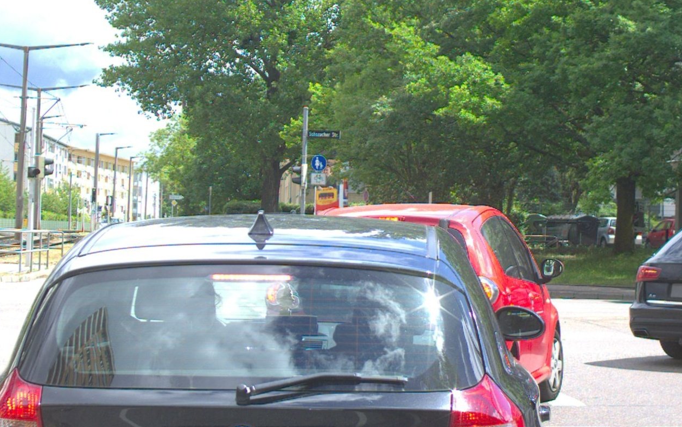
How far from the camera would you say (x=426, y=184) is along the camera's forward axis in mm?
50139

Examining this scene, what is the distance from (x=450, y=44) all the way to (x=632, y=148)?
13.5 meters

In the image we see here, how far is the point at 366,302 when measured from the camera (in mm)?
4995

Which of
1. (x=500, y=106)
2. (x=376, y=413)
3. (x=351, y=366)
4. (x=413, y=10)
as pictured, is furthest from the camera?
(x=413, y=10)

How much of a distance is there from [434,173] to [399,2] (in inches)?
193

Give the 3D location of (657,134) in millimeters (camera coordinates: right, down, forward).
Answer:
(6558, -1613, 38819)

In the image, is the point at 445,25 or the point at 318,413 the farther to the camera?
the point at 445,25

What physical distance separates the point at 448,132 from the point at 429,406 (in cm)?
4873

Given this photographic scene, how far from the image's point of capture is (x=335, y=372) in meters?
5.01

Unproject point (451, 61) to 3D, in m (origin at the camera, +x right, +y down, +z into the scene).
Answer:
(2.67, -3.68, 45.36)

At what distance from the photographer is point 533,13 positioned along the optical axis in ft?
152

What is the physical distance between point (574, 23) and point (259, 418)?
4042 cm

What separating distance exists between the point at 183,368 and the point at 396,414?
80 cm

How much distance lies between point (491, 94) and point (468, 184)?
25.5 ft

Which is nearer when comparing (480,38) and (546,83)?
(546,83)

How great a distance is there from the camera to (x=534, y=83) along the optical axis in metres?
45.1

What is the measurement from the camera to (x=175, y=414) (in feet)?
15.1

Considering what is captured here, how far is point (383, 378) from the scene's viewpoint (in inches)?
190

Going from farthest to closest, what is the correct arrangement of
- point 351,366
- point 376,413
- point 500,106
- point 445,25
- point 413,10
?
point 413,10
point 445,25
point 500,106
point 351,366
point 376,413

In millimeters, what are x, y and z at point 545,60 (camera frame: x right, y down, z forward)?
(5105, -3793, 46723)

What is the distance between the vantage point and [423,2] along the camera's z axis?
52.5 meters

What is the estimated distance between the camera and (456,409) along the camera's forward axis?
4.70 metres

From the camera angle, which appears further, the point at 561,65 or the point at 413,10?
the point at 413,10
